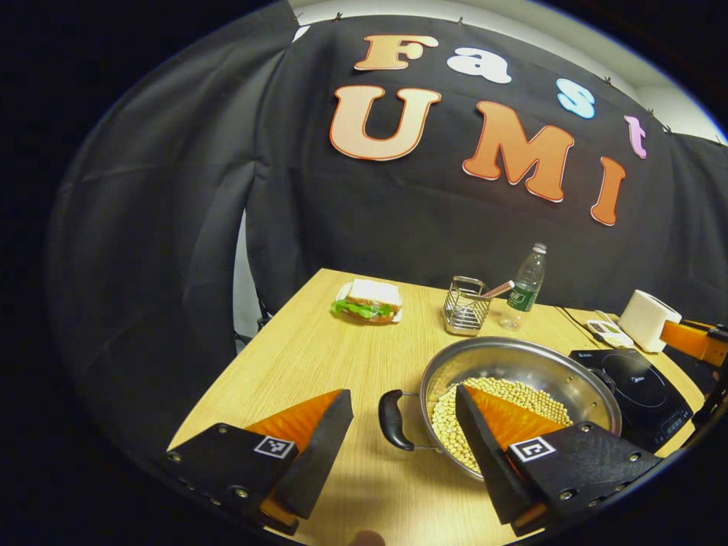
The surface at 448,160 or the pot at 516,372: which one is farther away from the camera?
The surface at 448,160
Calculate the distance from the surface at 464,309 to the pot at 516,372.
20.3 cm
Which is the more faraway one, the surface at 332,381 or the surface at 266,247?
The surface at 266,247
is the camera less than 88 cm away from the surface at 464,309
Yes
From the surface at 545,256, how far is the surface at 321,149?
85.0 cm
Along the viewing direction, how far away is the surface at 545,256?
66.0 cm
